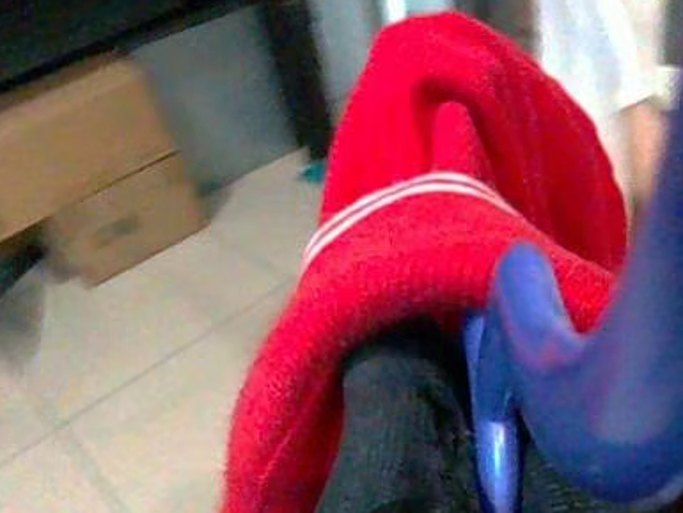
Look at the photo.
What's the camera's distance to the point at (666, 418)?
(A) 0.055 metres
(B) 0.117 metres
(A) 0.055 metres
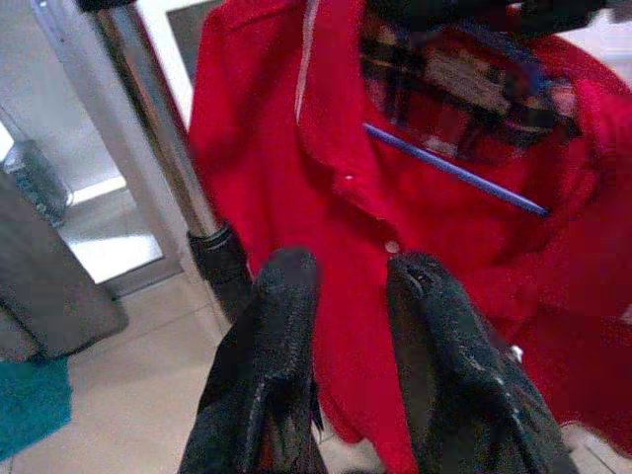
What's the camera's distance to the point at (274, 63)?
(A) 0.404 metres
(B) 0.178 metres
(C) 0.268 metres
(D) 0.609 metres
(C) 0.268 metres
